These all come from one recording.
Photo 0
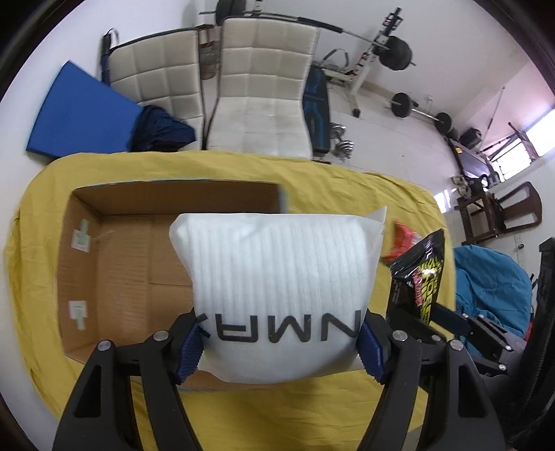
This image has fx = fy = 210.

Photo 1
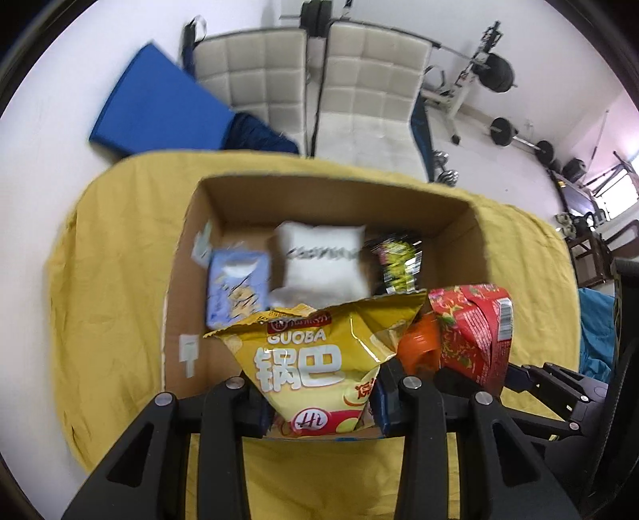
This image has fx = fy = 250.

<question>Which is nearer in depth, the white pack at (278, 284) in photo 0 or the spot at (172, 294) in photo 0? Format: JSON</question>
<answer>{"estimate": "white pack at (278, 284) in photo 0"}</answer>
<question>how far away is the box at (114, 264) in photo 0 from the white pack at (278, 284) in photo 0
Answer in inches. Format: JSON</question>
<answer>{"estimate_in": 13.7}</answer>
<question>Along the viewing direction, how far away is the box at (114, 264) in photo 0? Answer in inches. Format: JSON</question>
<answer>{"estimate_in": 11.2}</answer>
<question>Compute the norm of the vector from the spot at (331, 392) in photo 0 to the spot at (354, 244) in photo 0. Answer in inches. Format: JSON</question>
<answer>{"estimate_in": 14.2}</answer>
